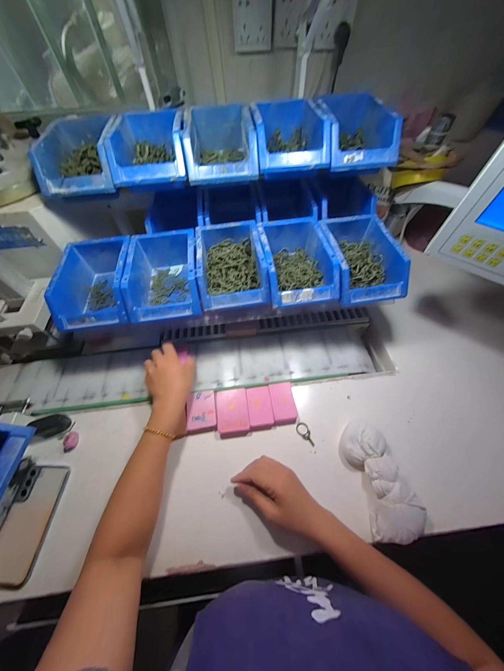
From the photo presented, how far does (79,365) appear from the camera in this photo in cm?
50.3

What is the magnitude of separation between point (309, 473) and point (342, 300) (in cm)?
30.3

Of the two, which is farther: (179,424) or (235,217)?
(235,217)

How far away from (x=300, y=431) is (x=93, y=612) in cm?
32.8

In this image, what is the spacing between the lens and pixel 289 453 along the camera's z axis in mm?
409

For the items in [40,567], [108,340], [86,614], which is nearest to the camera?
[86,614]

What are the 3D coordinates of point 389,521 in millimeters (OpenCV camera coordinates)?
(192, 260, 324)

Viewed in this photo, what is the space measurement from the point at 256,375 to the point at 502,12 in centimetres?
117.9

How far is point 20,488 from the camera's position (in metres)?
0.39

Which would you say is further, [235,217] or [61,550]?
[235,217]

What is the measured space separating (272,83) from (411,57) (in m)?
0.60

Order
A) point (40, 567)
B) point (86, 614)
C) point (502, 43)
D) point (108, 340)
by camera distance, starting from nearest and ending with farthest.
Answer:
point (86, 614) → point (40, 567) → point (108, 340) → point (502, 43)

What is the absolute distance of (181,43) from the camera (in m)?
0.57

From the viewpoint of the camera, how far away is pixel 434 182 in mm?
490

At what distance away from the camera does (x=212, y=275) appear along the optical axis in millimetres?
439

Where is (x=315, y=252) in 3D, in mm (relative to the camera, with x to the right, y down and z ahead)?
(125, -163, 454)

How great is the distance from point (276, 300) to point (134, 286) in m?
0.25

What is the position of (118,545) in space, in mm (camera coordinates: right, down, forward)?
(-166, 261, 288)

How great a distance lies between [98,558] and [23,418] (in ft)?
1.00

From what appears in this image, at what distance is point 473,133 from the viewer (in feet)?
2.34

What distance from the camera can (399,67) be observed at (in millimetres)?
860

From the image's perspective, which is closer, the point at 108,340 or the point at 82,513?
the point at 82,513

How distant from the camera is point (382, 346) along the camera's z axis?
0.52 m
